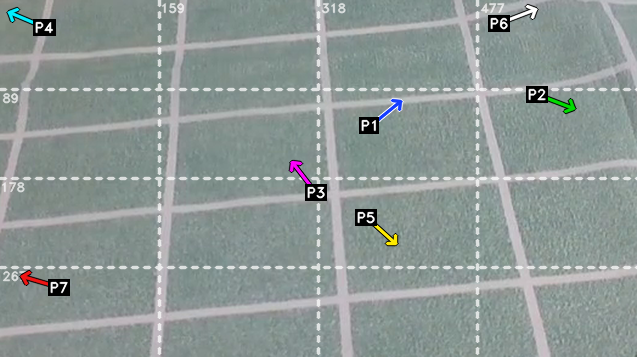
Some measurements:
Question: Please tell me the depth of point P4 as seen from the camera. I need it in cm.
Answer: 40 cm

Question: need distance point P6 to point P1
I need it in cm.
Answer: 7 cm

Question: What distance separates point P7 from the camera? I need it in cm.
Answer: 31 cm

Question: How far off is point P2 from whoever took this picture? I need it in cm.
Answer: 34 cm

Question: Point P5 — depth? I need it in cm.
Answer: 30 cm

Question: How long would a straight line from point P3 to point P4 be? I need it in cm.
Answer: 14 cm

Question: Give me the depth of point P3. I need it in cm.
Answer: 33 cm

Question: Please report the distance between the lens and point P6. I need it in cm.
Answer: 38 cm

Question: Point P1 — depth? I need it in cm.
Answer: 35 cm

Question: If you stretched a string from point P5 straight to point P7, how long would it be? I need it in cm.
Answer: 10 cm

